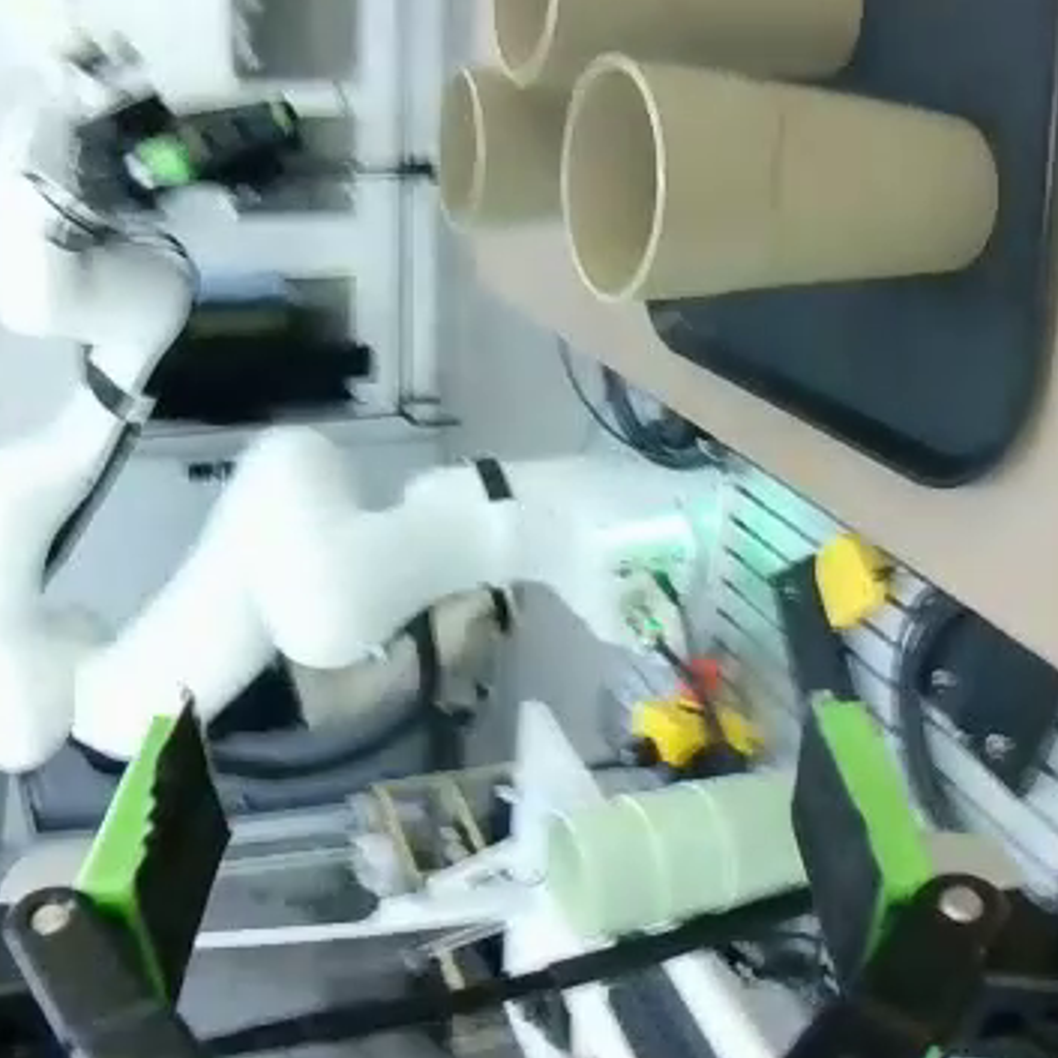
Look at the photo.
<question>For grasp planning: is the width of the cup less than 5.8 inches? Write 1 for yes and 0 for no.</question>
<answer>1</answer>
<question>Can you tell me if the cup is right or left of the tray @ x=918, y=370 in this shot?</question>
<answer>Left</answer>
